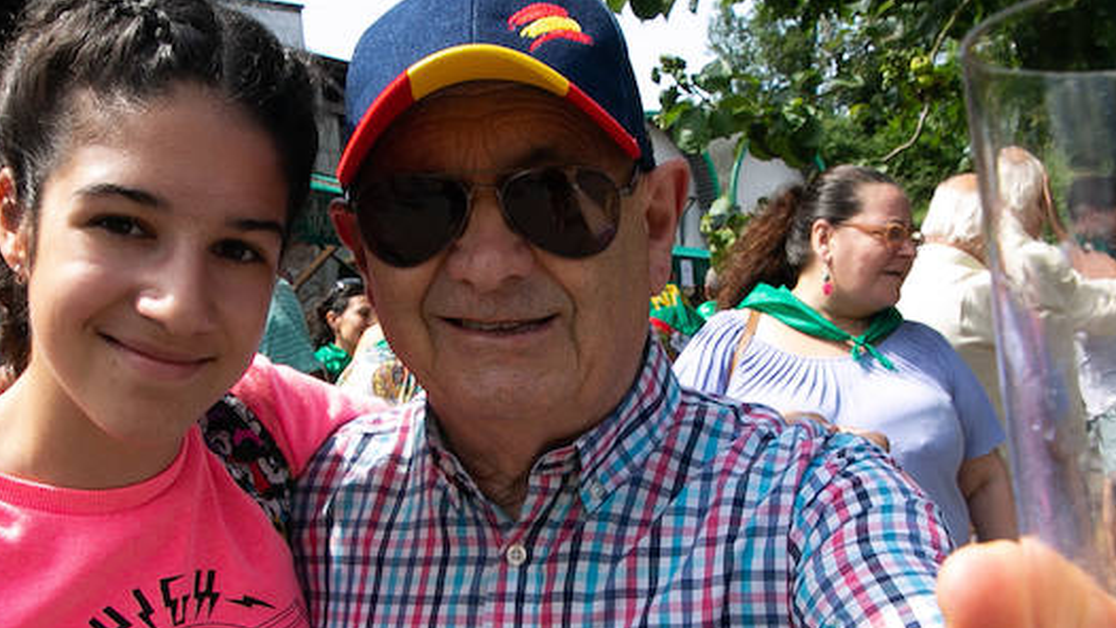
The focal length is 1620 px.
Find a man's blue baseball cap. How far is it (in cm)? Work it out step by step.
Position in the image: (489, 51)
Edge pixels: (353, 62), (624, 49)
Size in the image = √((624 − 353)² + (62 − 49)²) = 271 px
True size ≈ 17.2 cm
Distance = focal length × true size / size in the image = 1620 × 17.2 / 271 = 102.8 cm
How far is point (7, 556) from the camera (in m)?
1.061
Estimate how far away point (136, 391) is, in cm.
104.6
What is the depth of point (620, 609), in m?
1.015
